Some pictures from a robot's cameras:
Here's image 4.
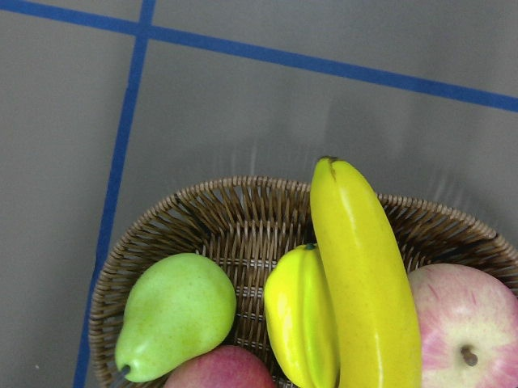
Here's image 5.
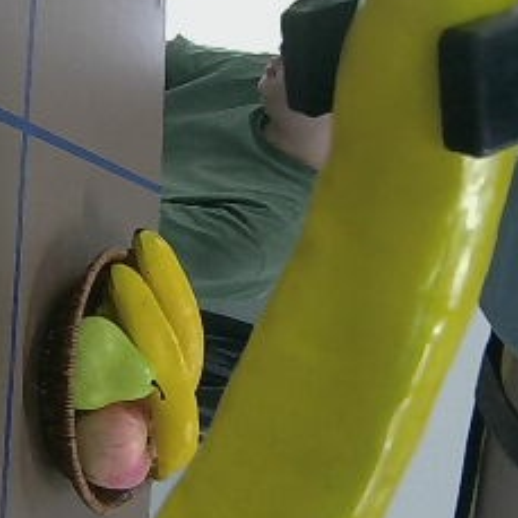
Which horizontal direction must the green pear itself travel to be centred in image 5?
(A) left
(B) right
B
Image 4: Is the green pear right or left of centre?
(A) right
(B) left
B
